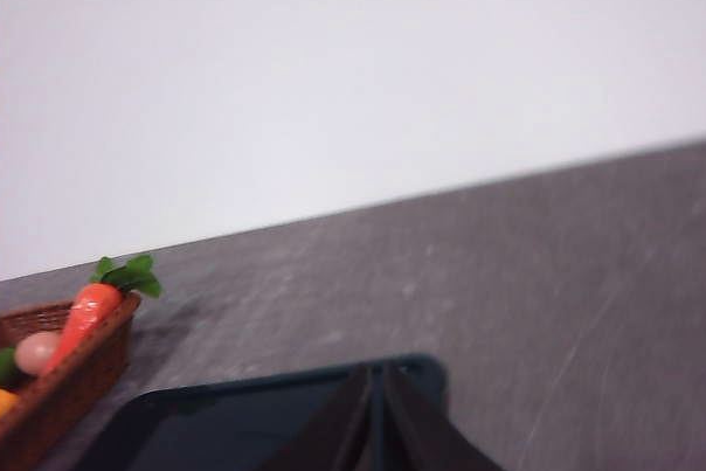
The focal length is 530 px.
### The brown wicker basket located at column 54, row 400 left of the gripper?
Yes.

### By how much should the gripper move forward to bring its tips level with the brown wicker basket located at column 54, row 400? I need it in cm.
22.9 cm.

